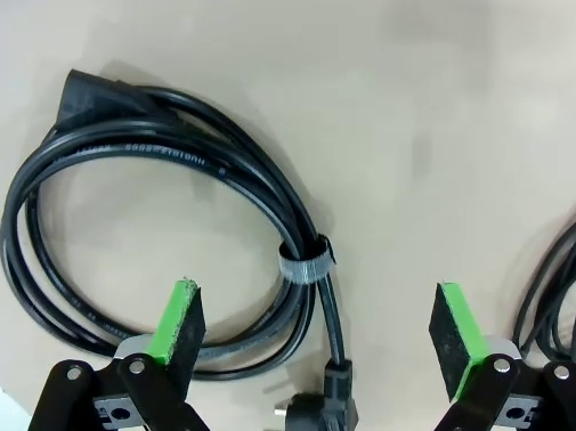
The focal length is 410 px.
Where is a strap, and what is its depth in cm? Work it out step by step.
Position in the image: (305, 268)
Endpoints: (279, 265), (333, 257)
Apparent size = sqrt((333 - 279)^2 + (265 - 257)^2) = 55 px
Actual size ≈ 2.3 cm
Depth = focal length * actual size / apparent size = 410 * 2.3 / 55 = 17.1 cm
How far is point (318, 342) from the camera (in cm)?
20.9
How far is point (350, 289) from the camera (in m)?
0.197
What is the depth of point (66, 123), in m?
0.131
